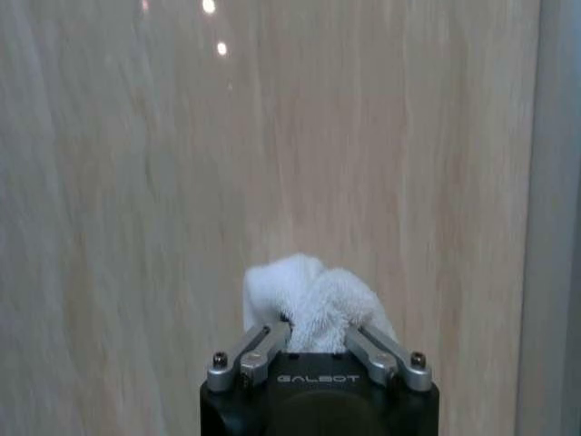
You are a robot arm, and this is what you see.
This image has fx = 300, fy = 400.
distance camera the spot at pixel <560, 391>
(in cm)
Approx. 26.9 cm

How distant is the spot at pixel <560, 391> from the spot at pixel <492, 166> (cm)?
Approx. 16.7 cm

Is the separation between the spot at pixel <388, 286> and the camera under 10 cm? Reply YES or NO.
NO

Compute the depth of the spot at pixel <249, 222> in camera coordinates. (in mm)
Approx. 251 mm

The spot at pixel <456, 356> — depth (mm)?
Approx. 289 mm

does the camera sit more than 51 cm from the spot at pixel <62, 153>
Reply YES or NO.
NO

